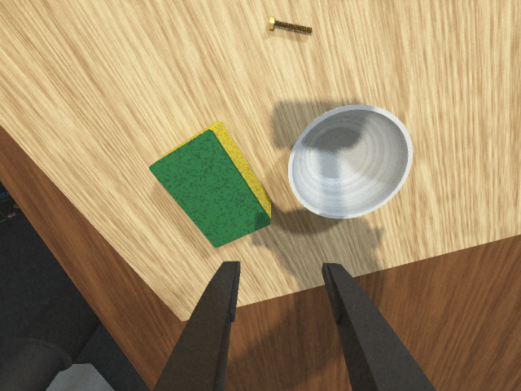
> sideways offset the sponge vs gripper
Tell me briefly.
Maybe 4.6 centimetres left.
> Work out how far left or right the surface at (x=455, y=13) is from the claw. Tell me briefly.
Should be 11.7 centimetres right.
> I'm aiming for the bowl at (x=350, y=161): left or right from here? Tell me briefly.
The answer is right.
> Estimate the distance between the fingertips and the bolt. Tell me briefly.
Roughly 15.5 centimetres.
> Relative to the gripper, is the surface at (x=239, y=54) on the left?
yes
> How far is the surface at (x=107, y=48) from the end effector fingertips? Tell me briefly.
I'd put it at 19.9 centimetres.
> Give the depth of the bowl relative to the camera. Tell me briefly.
Somewhere near 20.1 centimetres.
